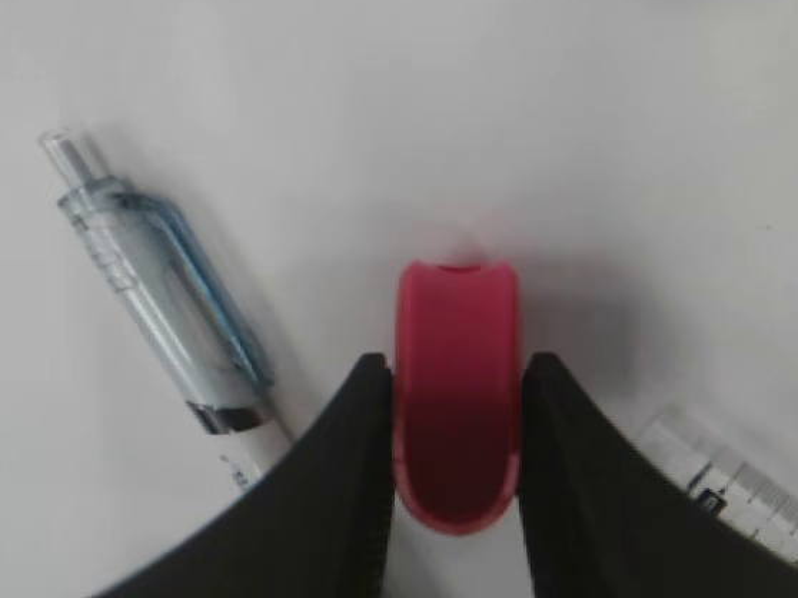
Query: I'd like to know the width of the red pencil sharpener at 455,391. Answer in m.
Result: Approx. 0.019 metres.
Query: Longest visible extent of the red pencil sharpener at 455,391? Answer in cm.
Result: Approx. 4.0 centimetres.
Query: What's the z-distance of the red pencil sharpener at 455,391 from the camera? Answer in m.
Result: Approx. 0.104 metres.
